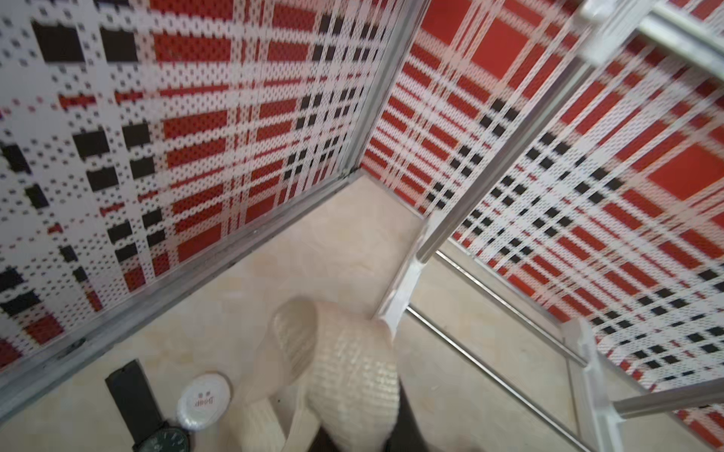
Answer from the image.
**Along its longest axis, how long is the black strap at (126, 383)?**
Approx. 6.6 cm

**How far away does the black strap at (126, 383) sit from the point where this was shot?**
Approx. 24.2 cm

